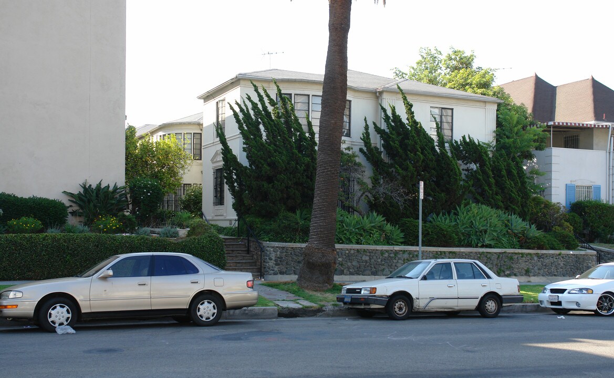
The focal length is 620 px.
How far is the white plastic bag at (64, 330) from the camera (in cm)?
1079.7
